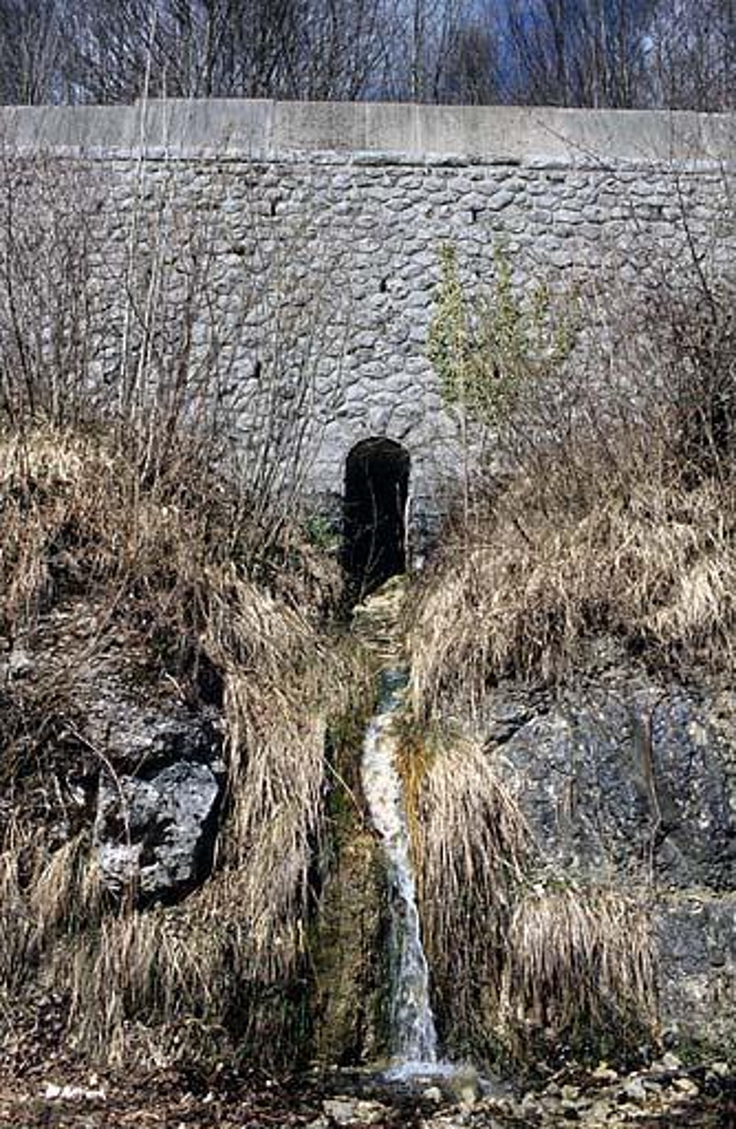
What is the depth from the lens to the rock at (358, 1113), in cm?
387.9
